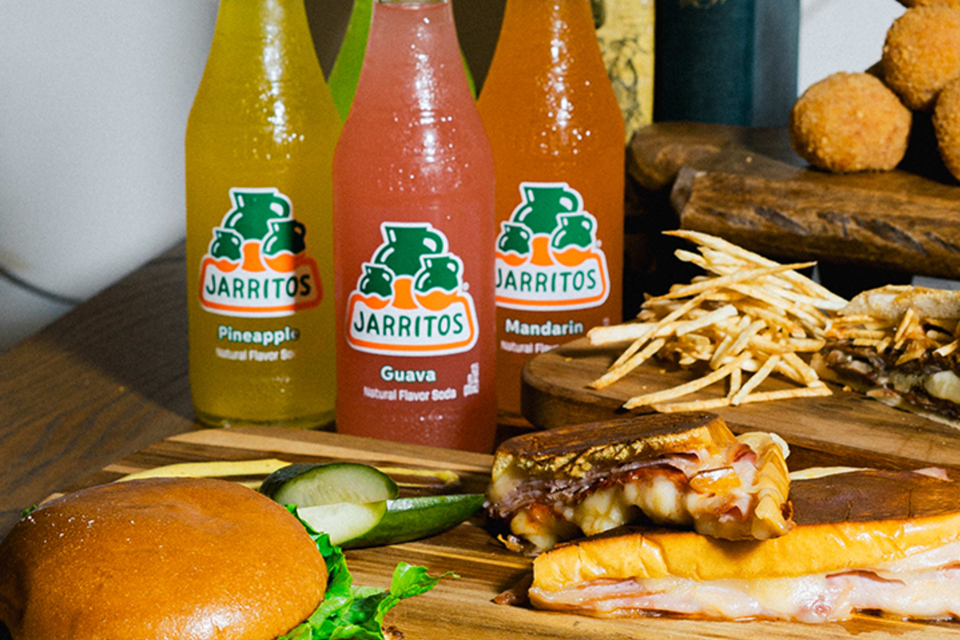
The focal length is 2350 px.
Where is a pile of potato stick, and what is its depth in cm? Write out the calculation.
Pixel: (726, 329)
Edge pixels: (593, 343), (844, 303)
Size in pixels = √((844 - 593)² + (343 - 303)²) = 254 px
Actual size ≈ 11.1 cm
Distance = focal length × actual size / size in pixels = 2350 × 11.1 / 254 = 102.7 cm
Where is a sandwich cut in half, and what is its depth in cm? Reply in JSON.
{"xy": [815, 557], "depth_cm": 80.2}
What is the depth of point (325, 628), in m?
0.760
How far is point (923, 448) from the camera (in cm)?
91.7
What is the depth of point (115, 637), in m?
0.718
